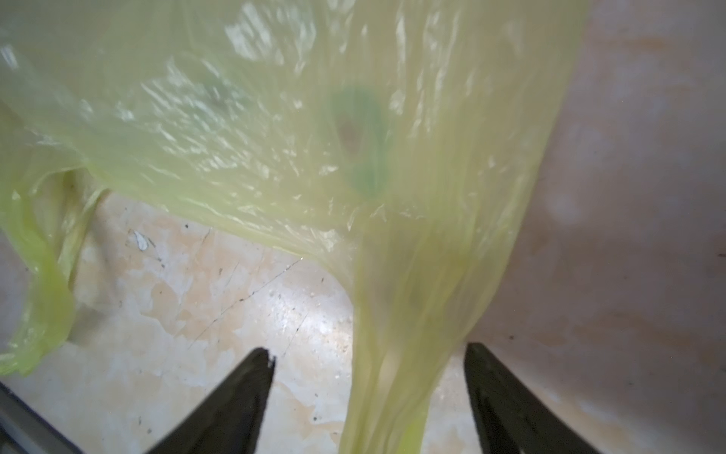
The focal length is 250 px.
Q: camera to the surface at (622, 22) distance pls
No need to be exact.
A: 5 inches.
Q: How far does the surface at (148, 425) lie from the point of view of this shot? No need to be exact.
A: 7 inches.
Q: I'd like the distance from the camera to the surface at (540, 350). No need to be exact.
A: 5 inches.
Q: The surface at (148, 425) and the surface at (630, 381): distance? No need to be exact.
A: 12 inches.
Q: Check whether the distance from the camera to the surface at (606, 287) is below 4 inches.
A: Nope.
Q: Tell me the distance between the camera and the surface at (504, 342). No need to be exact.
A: 5 inches.
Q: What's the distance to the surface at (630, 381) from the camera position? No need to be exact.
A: 5 inches.
